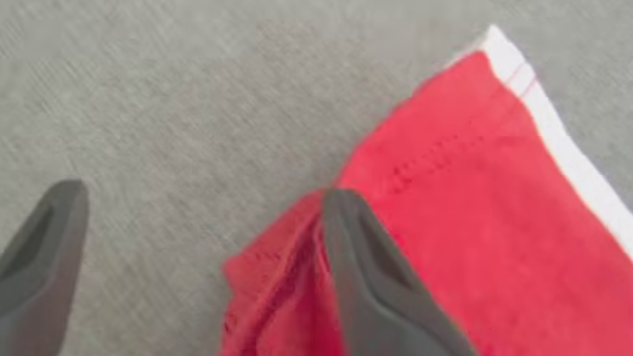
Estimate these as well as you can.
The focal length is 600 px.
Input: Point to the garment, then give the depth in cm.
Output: (495, 256), 16 cm
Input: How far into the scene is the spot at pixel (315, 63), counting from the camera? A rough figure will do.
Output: 22 cm
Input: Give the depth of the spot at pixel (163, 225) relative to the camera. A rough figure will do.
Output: 18 cm
